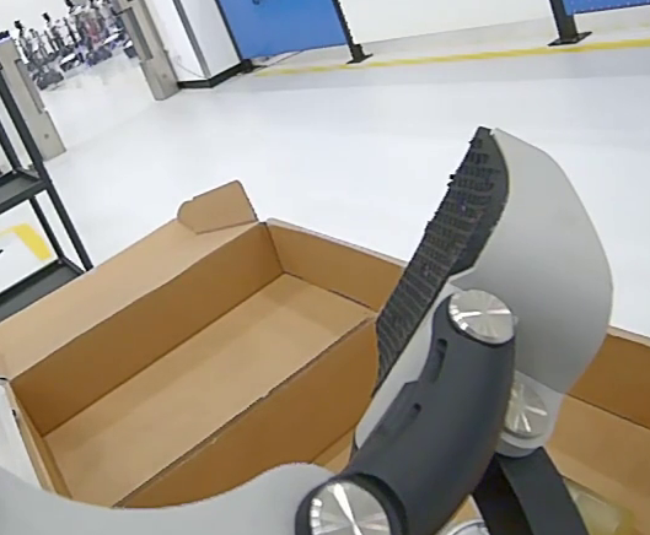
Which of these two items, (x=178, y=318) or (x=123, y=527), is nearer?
(x=123, y=527)

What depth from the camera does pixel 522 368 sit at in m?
0.10

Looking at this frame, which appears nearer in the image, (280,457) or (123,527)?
(123,527)

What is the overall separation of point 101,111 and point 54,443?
196.60 inches

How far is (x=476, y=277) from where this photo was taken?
0.09 meters

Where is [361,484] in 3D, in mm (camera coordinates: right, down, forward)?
(3, 22, 72)

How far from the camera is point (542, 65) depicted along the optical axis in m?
2.86

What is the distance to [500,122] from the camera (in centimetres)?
251.6

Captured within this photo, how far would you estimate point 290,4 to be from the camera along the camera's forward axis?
3969mm

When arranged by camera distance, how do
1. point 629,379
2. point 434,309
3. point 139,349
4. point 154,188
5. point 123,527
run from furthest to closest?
point 154,188 > point 139,349 > point 629,379 > point 434,309 > point 123,527

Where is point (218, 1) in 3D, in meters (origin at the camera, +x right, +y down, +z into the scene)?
(-0.804, -1.980, 4.279)

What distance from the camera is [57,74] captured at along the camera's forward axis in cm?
501.2

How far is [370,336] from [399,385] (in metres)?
0.40

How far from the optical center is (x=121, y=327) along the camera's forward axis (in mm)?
586

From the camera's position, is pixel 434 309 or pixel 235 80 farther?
pixel 235 80

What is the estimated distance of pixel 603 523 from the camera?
1.221 feet

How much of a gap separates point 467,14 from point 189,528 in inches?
144.98

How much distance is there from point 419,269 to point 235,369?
489 millimetres

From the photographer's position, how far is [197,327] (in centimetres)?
63.5

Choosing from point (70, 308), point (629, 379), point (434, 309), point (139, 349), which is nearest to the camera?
point (434, 309)

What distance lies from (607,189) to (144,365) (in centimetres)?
167.1

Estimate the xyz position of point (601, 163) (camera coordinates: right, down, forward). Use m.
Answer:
(0.824, -0.317, 2.046)

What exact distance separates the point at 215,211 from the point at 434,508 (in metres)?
0.70
